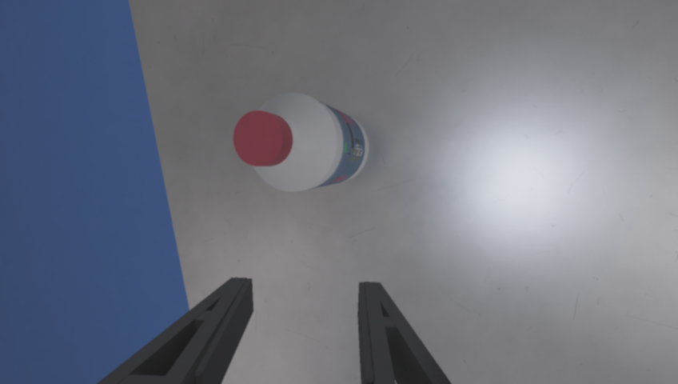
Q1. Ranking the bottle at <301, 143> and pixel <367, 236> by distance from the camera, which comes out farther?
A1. I'd go with pixel <367, 236>.

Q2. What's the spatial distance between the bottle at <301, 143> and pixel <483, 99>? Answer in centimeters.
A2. Around 16.4 cm, point to point.

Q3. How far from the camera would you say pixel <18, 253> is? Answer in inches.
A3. About 53.9 in from the camera.

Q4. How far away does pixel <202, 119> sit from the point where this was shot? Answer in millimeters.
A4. That's 350 mm.

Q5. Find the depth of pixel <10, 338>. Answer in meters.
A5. Depth: 1.431 m.

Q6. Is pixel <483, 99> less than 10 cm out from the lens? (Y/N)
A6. N

